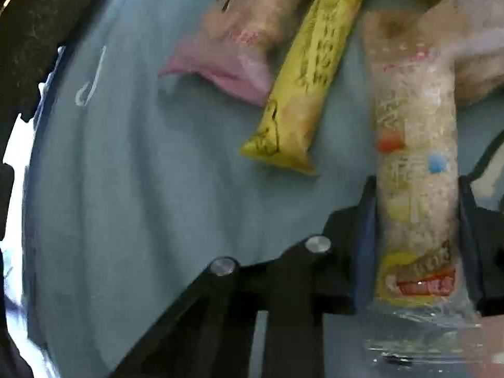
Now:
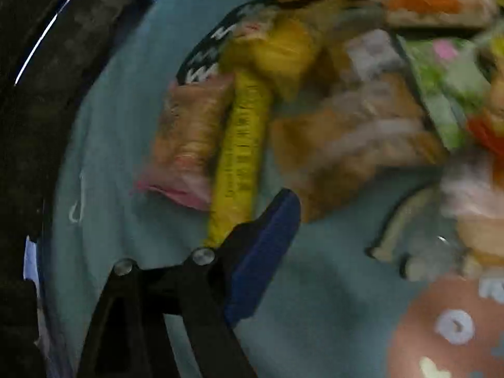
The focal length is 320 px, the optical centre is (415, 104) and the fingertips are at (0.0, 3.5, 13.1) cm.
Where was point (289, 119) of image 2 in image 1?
[389, 13]
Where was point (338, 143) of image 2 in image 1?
[460, 43]
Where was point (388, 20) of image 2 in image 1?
out of view
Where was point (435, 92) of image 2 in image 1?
out of view
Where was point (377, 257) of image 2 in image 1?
[476, 190]
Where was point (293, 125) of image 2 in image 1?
[396, 19]
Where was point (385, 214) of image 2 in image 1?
[486, 143]
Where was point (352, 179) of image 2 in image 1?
[465, 88]
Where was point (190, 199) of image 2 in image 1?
[241, 86]
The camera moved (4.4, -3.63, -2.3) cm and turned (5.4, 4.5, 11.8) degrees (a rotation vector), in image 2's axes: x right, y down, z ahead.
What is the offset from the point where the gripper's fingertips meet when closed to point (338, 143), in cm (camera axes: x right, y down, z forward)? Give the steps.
Match in image 1: (460, 43)
Lens distortion: small
Without the rotation = (460, 43) rotated by (-5.4, -4.5, -11.8) degrees = (424, 69)
Disparity in x = 424 - 338 = 86 px
Pixels from centre = 424 - 415 = 9 px
Depth = (focal length * move right - pixels from centre * move ahead) / disparity = (320 * 4.4 - 9 * (-2.3)) / 86 = (1408 - (-20.7)) / 86 = 1428.7 / 86 = 16.6 cm
Right of the camera = (x - centre x) * depth / focal length = (338 - 415) * 16.6 / 320 = -4.0 cm
Down from the camera = (y - centre y) * depth / focal length = (143 - 104) * 16.6 / 320 = 2.0 cm
Offset = (right, down, depth) - fingertips = (-4.0, 2.0, 16.6) - (0.0, 3.5, 13.1) = (-4.0, -1.5, 3.5) cm
Would closing now pinch that exact spot? no
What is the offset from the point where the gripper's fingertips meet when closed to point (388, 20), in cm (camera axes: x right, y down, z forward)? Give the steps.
Match in image 1: out of view, so can't triangulate
Depth: about 22.0 cm
Right of the camera = (x - centre x) * depth / focal length = (388 - 415) * 22.0 / 320 = -1.9 cm
Down from the camera = (y - centre y) * depth / focal length = (20 - 104) * 22.0 / 320 = -5.8 cm
Offset = (right, down, depth) - fingertips = (-1.9, -5.8, 22.0) - (0.0, 3.5, 13.1) = (-1.9, -9.3, 8.9) cm
Would closing now pinch that exact spot? no
